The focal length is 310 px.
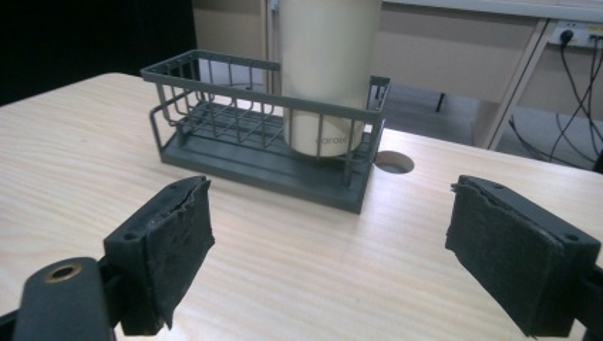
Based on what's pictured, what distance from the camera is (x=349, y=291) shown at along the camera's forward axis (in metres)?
0.23

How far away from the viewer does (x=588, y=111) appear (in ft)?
4.13

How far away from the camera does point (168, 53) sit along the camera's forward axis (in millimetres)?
1447

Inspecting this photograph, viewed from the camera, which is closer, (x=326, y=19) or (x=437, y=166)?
(x=326, y=19)

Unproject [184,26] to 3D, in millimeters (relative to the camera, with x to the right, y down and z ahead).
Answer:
(-516, -637, 1358)

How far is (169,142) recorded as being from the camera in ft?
1.15

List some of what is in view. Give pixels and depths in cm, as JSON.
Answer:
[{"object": "rack", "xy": [270, 142], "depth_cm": 34.0}]

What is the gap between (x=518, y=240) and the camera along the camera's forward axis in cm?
7.1

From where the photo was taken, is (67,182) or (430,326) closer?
(430,326)

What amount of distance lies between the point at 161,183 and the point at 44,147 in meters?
0.17

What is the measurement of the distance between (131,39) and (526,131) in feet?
7.41

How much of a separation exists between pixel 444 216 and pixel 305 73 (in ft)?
0.62

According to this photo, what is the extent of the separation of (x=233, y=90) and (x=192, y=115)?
12.1 centimetres

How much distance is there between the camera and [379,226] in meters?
0.28

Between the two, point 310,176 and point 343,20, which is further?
point 310,176

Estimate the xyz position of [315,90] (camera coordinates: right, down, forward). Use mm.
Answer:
(11, -65, 252)

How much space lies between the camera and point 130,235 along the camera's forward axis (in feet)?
0.21

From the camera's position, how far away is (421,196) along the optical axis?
1.052ft
